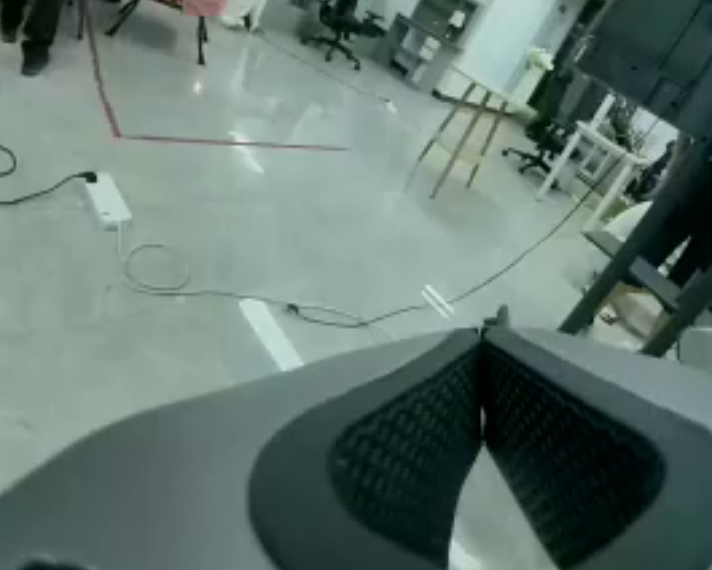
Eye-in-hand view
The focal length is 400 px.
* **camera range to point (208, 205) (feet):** 4.6
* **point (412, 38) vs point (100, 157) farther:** point (412, 38)
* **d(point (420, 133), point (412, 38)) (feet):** 6.3
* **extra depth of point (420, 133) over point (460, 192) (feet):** 1.9
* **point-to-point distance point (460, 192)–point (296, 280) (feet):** 5.0
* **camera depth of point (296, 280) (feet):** 4.4
